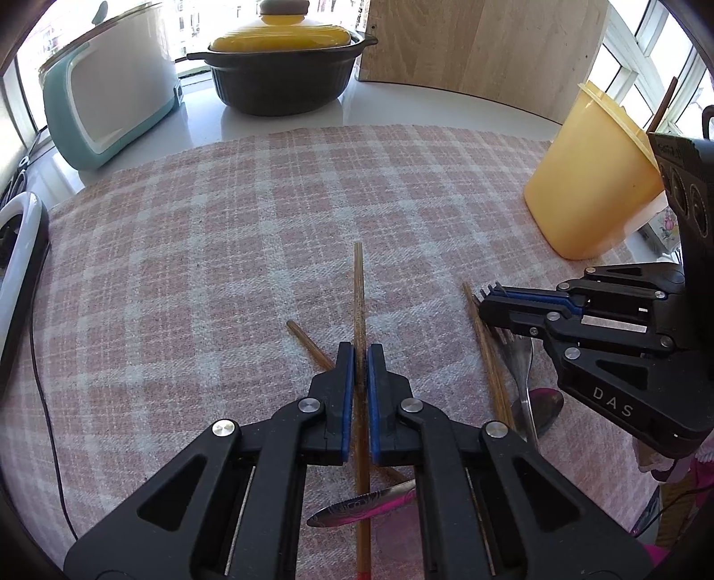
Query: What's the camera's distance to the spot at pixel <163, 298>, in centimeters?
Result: 13.2 cm.
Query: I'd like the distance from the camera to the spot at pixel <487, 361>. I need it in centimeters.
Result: 14.7 cm.
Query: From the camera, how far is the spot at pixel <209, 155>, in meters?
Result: 0.190 m.
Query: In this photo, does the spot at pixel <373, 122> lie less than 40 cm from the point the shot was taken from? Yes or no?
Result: Yes.
